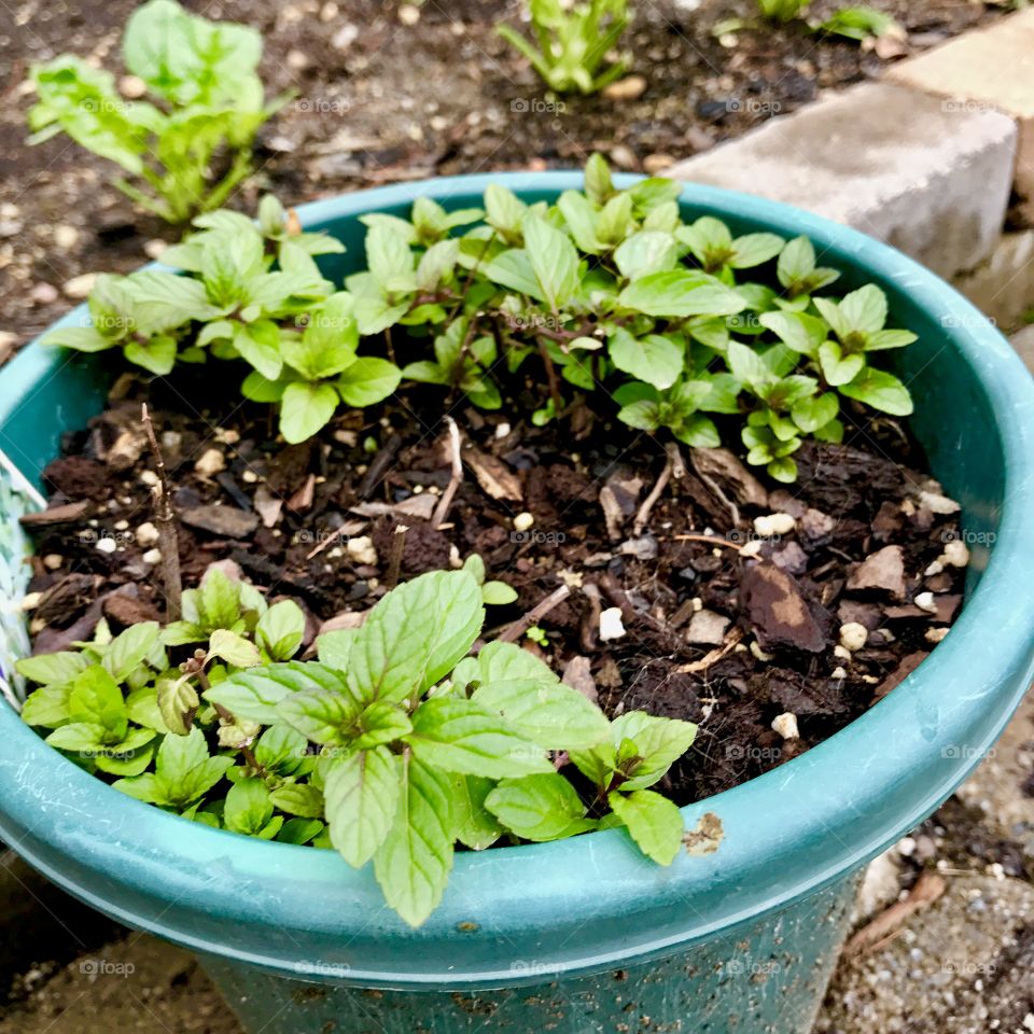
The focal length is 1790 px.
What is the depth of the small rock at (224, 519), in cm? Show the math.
Edges: (181, 513), (257, 527)
Real size ≈ 2.6 cm
Apparent size = √((257 − 181)² + (527 − 513)²) = 77 px
Depth = focal length × real size / apparent size = 1790 × 2.6 / 77 = 60.4 cm
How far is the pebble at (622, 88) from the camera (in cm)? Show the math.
Edges: (602, 95), (647, 82)
Real size ≈ 2.5 cm
Apparent size = √((647 − 602)² + (95 − 82)²) = 47 px
Depth = focal length × real size / apparent size = 1790 × 2.5 / 47 = 95.2 cm
